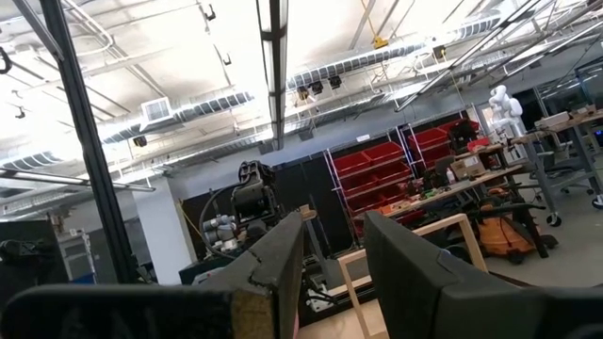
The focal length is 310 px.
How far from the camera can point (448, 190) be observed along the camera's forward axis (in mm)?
3183

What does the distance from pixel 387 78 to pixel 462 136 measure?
137.9 cm

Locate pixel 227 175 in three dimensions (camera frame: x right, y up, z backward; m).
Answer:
(-1.216, -0.071, -4.915)

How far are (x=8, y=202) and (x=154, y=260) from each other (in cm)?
199.9

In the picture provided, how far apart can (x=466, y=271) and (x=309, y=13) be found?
3281 mm

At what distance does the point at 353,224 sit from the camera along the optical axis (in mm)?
3883

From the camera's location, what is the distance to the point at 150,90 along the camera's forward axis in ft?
11.40

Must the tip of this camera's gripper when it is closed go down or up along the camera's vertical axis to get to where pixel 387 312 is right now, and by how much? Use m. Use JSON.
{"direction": "down", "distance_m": 0.020}

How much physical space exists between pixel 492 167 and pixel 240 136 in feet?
11.27

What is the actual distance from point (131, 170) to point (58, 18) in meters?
4.25

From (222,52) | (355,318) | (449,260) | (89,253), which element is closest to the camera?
(449,260)

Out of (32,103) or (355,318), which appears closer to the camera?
(355,318)

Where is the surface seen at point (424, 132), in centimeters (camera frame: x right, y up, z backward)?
(176.7, 56.6, -438.9)

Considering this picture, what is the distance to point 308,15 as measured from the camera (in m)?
2.96

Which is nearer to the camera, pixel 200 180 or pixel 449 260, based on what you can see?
pixel 449 260

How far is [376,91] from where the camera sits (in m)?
4.76

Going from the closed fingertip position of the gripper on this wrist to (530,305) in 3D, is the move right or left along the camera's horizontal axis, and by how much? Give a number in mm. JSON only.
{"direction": "right", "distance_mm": 18}

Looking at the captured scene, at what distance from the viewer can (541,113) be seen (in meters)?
4.71

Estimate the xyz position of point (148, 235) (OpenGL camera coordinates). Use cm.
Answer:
(-243.7, -102.1, -476.2)

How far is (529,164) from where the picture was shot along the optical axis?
3202 mm

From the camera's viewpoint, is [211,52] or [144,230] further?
[144,230]

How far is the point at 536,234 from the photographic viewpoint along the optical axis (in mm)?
2574

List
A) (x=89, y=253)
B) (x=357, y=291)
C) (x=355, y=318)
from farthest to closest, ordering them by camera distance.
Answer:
(x=89, y=253), (x=357, y=291), (x=355, y=318)

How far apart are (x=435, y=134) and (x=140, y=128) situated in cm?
390.6

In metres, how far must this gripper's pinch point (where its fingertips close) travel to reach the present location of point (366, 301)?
0.72

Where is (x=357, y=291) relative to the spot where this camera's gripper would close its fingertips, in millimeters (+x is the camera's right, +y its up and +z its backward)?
(134, -299, -688)

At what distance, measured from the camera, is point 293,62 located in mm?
3659
